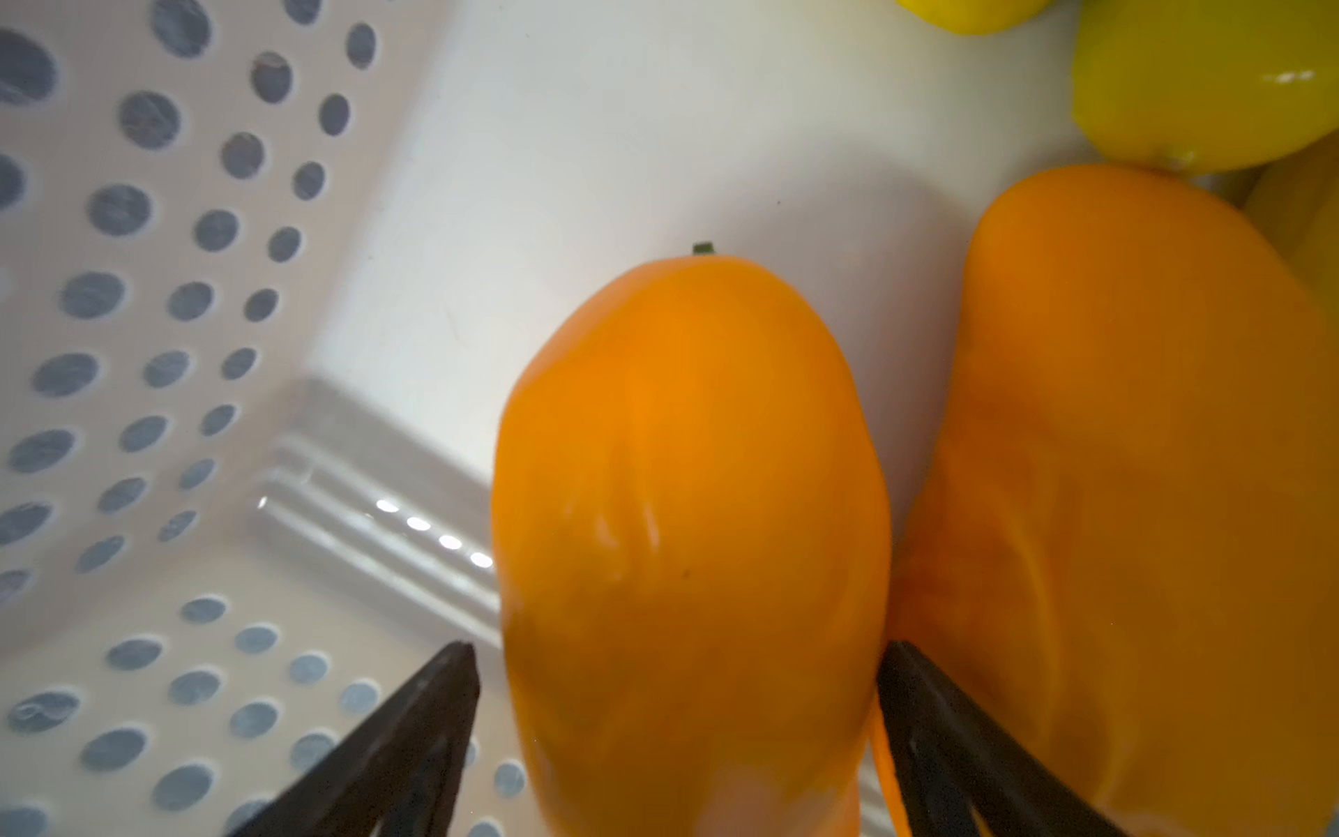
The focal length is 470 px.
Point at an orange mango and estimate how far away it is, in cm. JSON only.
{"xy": [687, 471], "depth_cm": 7.1}
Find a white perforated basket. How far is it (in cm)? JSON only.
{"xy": [145, 290], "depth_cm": 8.4}
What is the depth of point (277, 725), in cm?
11.2
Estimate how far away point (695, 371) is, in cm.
7.2
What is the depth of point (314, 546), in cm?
13.9
